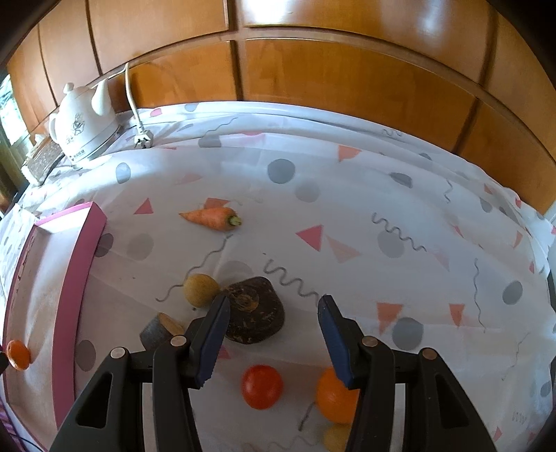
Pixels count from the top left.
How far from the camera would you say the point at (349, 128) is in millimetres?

262 mm

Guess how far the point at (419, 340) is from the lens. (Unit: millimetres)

130 mm

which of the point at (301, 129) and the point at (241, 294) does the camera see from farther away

The point at (301, 129)

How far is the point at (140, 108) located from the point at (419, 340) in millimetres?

601 mm

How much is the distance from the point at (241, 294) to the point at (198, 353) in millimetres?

68 mm

